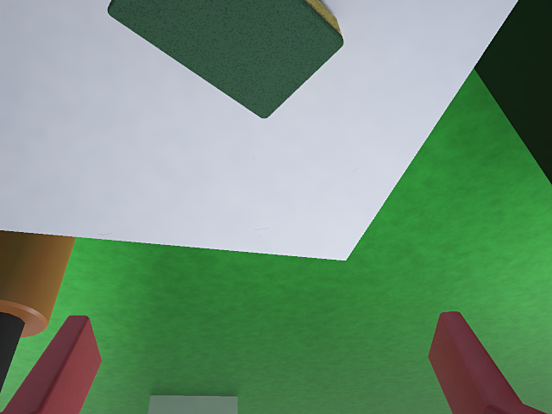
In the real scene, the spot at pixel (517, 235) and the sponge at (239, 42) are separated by 188.7 centimeters, point to point.
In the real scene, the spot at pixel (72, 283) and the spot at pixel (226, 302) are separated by 71.8 centimeters, point to point.
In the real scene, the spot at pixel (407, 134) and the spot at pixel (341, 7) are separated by 10.6 centimeters, point to point.
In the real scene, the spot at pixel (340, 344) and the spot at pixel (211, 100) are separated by 255.7 centimeters, point to point.
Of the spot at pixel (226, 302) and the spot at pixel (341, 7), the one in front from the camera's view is the spot at pixel (341, 7).
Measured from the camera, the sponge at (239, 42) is 20.2 centimeters away.
